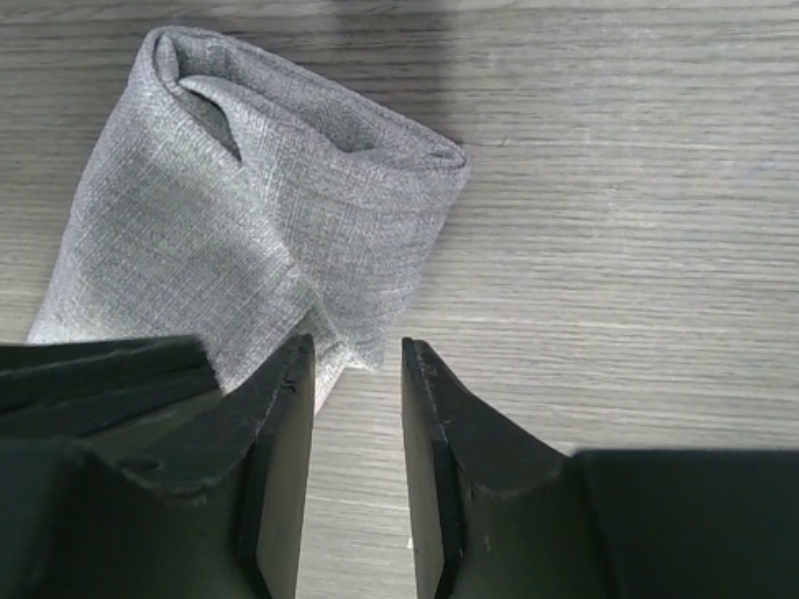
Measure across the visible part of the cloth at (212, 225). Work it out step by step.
True size ≈ 8.3 cm
Edges: (85, 167), (399, 312)
Size in the image = √((399 - 85)² + (312 - 167)²) = 346 px
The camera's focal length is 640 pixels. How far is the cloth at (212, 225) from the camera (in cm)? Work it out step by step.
Distance = focal length × true size / size in the image = 640 × 8.3 / 346 = 15.4 cm
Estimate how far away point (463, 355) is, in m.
0.194
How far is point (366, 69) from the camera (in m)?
0.153
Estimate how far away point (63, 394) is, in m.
0.114
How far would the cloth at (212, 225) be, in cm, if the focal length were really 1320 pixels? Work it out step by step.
Distance = focal length × true size / size in the image = 1320 × 8.3 / 346 = 31.7 cm
